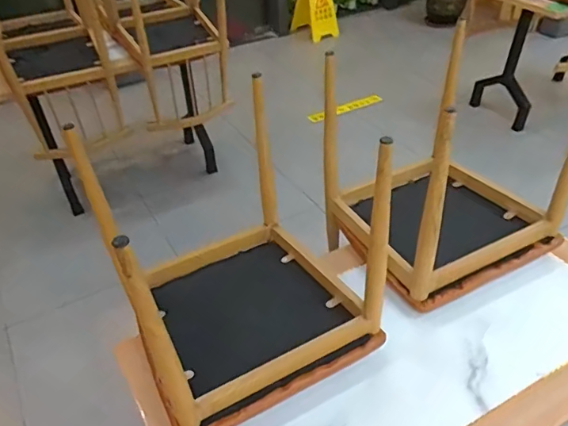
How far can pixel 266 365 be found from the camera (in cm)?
83.2

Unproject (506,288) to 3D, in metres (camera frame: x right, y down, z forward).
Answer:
(0.502, 0.174, 1.036)

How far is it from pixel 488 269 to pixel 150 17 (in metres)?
2.088

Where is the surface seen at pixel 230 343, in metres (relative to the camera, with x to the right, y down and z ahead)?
(-0.119, 0.289, 0.989)

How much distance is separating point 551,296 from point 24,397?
186.0 centimetres

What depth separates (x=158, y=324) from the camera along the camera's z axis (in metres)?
0.641

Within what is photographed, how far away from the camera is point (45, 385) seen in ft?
5.840

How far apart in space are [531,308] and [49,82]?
6.493 ft

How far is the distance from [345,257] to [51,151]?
5.720ft

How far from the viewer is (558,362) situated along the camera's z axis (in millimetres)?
908

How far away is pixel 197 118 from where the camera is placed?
9.054 ft

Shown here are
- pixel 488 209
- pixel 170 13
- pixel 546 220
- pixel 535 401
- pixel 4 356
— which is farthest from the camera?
pixel 170 13

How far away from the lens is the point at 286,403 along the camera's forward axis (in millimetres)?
832

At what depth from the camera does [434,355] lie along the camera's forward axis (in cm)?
93.1

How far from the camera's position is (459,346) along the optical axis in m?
0.943

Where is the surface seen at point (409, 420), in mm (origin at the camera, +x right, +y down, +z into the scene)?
(235, 387, 817)

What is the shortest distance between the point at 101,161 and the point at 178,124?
1.635 feet

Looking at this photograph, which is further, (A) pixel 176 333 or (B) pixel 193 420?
(A) pixel 176 333

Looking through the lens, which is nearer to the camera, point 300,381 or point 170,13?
point 300,381

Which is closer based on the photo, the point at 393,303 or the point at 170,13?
the point at 393,303

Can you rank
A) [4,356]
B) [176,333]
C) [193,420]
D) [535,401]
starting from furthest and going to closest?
[4,356], [176,333], [535,401], [193,420]

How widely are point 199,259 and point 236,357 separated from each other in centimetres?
26.2

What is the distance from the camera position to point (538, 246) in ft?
3.642
